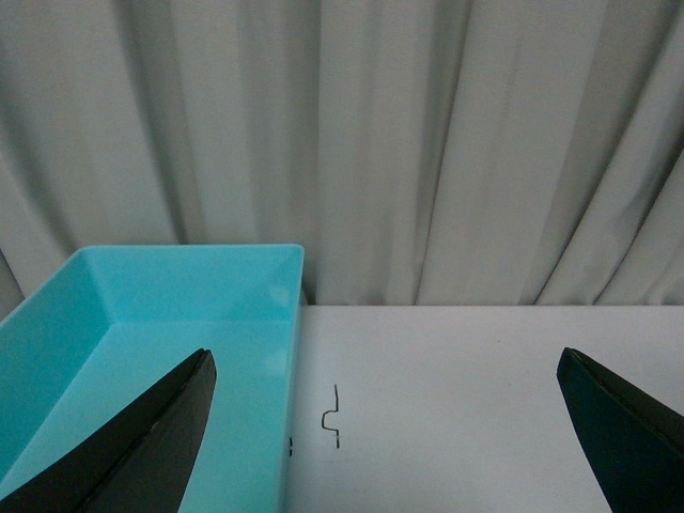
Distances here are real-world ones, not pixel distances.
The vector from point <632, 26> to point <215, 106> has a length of 37.6 cm.
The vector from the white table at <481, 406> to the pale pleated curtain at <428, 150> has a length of 25.8 cm.
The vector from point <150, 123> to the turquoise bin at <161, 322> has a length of 22.5 cm.
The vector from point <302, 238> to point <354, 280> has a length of 8.2 cm.
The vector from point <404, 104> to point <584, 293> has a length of 34.4 cm.
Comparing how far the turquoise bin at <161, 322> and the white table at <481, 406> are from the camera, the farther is the turquoise bin.
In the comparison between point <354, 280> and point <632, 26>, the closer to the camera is point <632, 26>.
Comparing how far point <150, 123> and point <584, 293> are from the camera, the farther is point <584, 293>.
